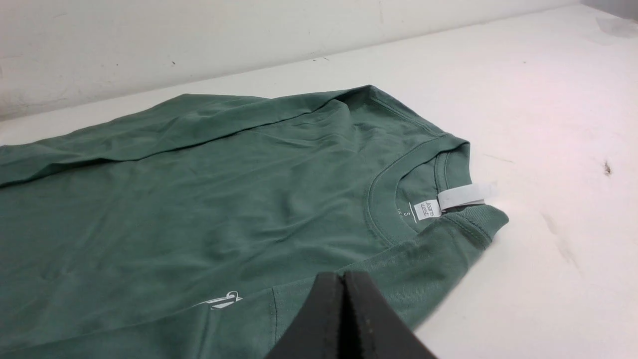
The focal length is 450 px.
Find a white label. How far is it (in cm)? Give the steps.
Position in the image: (426, 208)
Endpoints: (414, 212), (439, 207)
Size in the image = sqrt((439 - 414)^2 + (212 - 207)^2) = 25 px
Real size: about 2.1 cm
Distance from the camera = focal length * real size / size in the image = 450 * 2.1 / 25 = 37.8 cm
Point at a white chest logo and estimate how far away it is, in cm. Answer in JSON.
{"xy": [218, 303], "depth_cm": 32.8}
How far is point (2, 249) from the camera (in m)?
0.417
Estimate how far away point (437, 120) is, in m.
0.504
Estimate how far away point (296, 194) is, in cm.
42.3
